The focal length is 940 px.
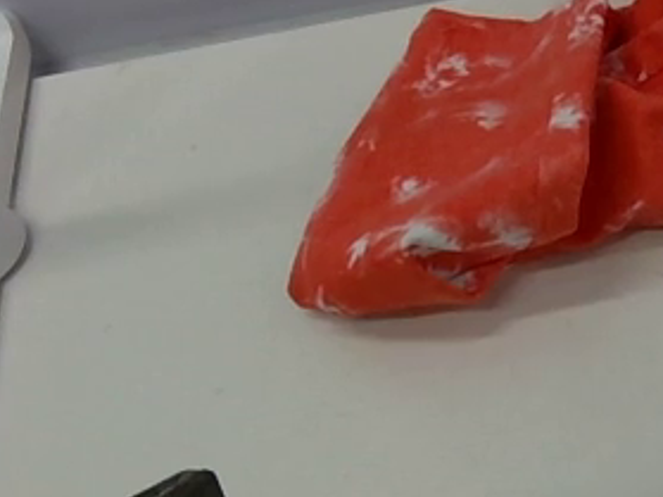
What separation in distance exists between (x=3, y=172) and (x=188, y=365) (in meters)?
0.196

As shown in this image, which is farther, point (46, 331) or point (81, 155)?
point (81, 155)

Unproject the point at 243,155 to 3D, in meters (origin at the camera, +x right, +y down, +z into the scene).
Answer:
(-0.051, -0.054, 0.593)

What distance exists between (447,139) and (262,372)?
15.4 centimetres

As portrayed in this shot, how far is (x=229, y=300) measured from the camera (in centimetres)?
52.8

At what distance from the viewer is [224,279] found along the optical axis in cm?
53.8

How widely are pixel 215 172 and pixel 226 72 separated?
86mm

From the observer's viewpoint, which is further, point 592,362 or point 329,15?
point 329,15

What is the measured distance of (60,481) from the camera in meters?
0.488

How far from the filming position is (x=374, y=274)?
1.446 feet

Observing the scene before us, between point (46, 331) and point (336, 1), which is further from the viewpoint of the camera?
point (336, 1)

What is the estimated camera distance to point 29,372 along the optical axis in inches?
21.14

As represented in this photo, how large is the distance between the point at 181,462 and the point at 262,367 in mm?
63

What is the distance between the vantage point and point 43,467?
497mm

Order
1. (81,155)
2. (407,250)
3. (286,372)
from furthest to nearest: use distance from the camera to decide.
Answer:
(81,155)
(286,372)
(407,250)

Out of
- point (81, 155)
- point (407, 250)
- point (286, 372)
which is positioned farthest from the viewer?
point (81, 155)

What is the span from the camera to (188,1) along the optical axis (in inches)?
26.71

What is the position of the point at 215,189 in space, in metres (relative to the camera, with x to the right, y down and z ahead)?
(-0.066, -0.034, 0.582)

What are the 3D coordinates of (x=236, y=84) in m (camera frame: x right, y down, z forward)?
(-0.058, -0.103, 0.634)

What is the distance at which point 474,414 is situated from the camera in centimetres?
44.4

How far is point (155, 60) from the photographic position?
26.37 inches

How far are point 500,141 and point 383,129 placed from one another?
0.088 meters

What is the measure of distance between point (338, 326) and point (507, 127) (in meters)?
0.134
